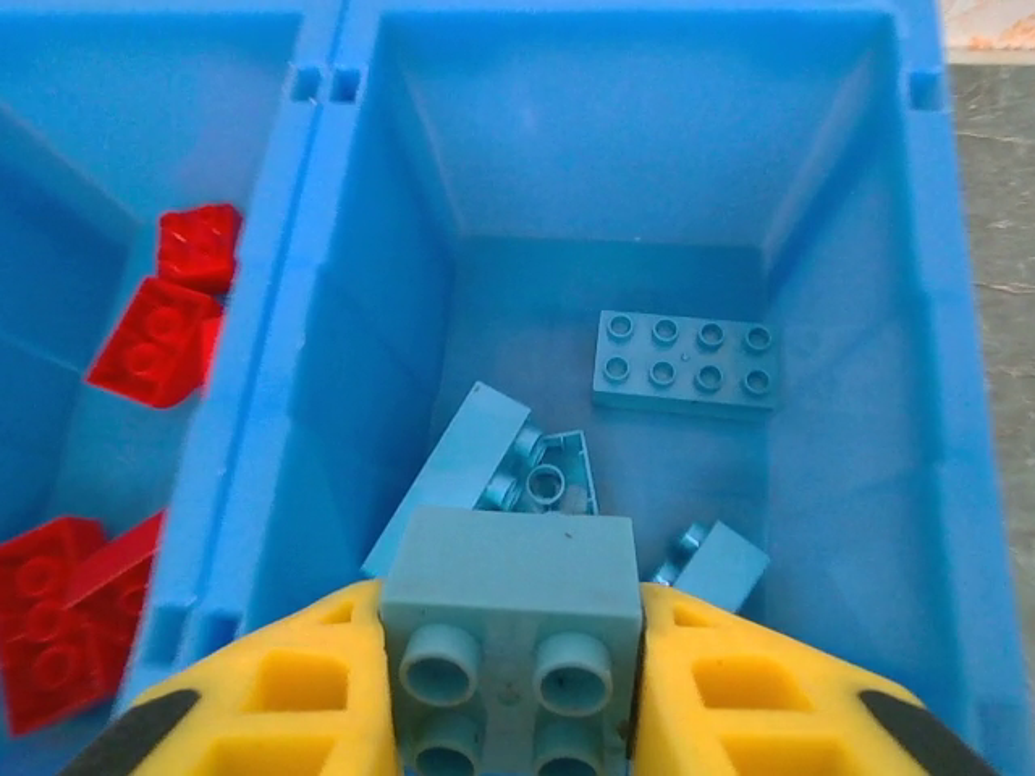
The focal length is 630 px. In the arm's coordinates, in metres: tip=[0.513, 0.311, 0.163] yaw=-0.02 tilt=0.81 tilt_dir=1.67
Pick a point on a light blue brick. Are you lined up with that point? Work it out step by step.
Light blue brick: pixel (510, 590)
Going straight down, the gripper lands at: (526, 620)
Gap right in the picture ≈ 0.000 m
Gap up in the picture ≈ 0.004 m
Picture right, in the arm's axes = (cos(yaw), sin(yaw)) = (cos(-0.02), sin(-0.02)) = (1.000, -0.020)
Picture up, in the arm's axes = (-sin(yaw), cos(yaw)) = (0.020, 1.000)
Move = gap right × picture right + gap up × picture up = 0.000 × (1.000, -0.020) + 0.004 × (0.020, 1.000) = (0.000, 0.004) m
Goal = tip + move = (0.513, 0.311) + (0.000, 0.004) = (0.513, 0.315) m
Length of the move = √(0.000² + 0.004²) = 0.004 m
Lined up (within 0.02 m)? 0.004 < 0.02, so yes
